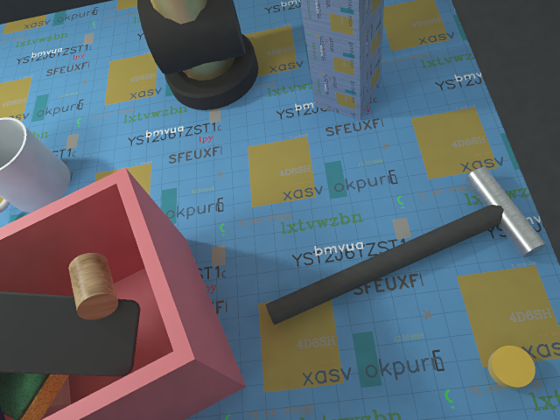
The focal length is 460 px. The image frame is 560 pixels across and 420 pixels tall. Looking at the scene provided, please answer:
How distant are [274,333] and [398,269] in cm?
15.7

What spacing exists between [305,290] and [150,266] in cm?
18.7

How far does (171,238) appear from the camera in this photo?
489 millimetres

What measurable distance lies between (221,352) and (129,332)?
0.301 ft

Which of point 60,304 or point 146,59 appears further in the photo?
point 146,59

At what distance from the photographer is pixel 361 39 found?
51.3 cm

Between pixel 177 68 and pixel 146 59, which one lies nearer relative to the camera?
pixel 177 68

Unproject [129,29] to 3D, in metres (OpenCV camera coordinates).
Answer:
(-0.265, -0.318, 0.803)

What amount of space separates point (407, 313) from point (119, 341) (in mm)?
297

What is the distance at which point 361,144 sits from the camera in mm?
610

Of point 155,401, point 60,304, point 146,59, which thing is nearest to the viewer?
point 155,401

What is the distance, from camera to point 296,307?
0.50 m

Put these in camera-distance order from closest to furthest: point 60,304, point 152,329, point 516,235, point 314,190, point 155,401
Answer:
point 155,401, point 60,304, point 516,235, point 152,329, point 314,190

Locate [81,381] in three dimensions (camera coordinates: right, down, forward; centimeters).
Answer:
(-22.6, 19.6, 52.0)

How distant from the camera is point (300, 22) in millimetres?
739

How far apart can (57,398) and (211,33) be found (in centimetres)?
45.9

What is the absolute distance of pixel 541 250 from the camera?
50.7 centimetres

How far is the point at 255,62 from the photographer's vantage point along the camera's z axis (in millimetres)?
684

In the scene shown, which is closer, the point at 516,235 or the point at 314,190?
the point at 516,235

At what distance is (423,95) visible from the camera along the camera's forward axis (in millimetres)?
631

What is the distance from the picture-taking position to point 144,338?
0.53m

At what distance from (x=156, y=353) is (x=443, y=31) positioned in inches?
23.53

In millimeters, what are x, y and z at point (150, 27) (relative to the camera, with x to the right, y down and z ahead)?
(-164, -232, 580)
